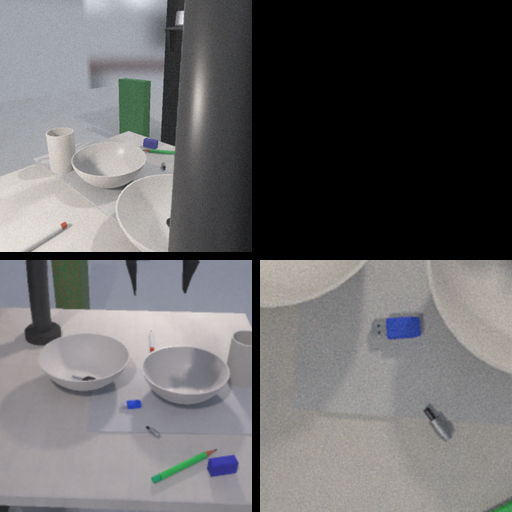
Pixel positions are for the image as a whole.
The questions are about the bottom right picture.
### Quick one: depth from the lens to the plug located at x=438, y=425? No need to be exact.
roughly 42 cm

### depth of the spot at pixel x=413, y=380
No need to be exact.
roughly 44 cm

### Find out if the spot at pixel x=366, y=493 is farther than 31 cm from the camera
yes

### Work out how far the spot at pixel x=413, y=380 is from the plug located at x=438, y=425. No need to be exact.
roughly 4 cm

